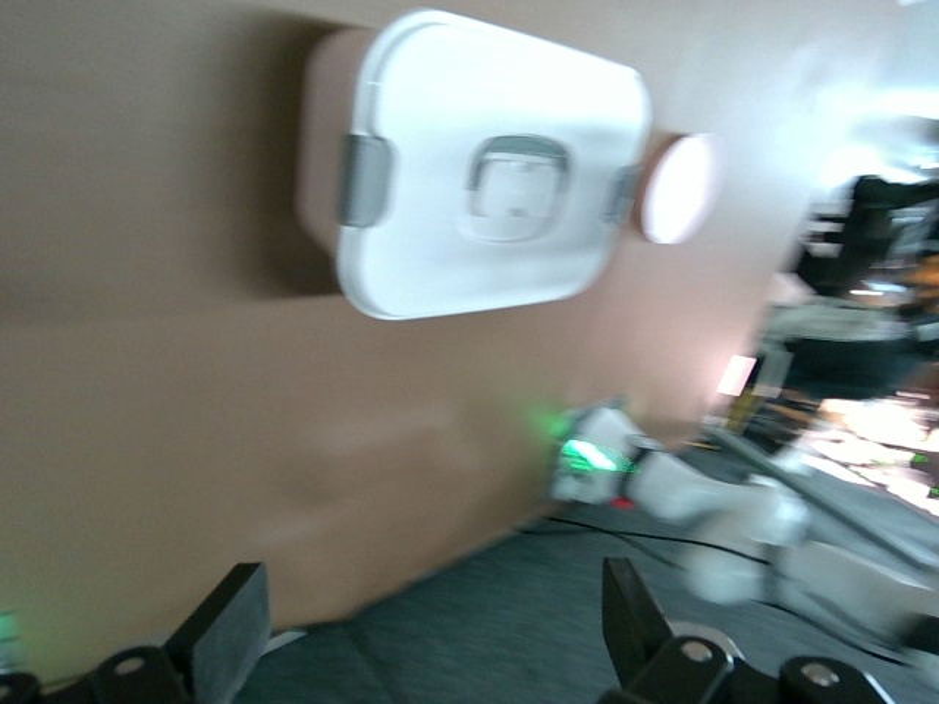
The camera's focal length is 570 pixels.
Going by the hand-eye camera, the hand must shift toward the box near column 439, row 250 up.
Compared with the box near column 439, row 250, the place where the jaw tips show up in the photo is lower.
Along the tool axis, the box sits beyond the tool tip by 34 centimeters.
